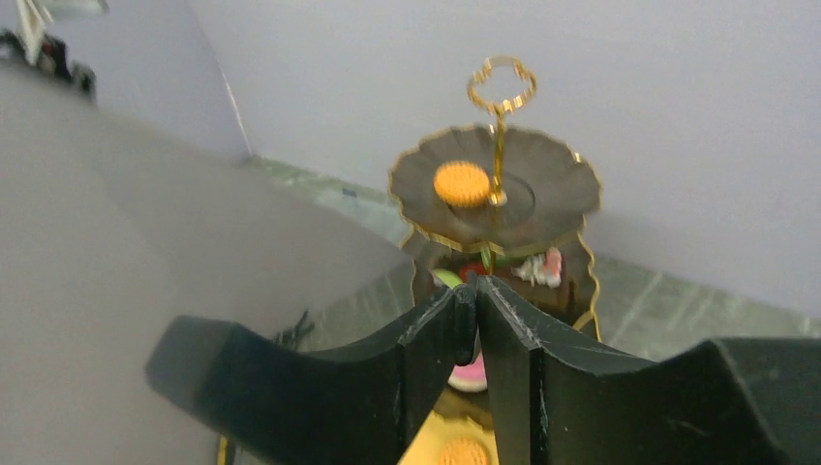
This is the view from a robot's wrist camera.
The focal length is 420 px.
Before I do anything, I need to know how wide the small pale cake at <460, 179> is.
4.7 cm
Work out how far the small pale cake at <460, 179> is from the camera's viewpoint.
36.1 cm
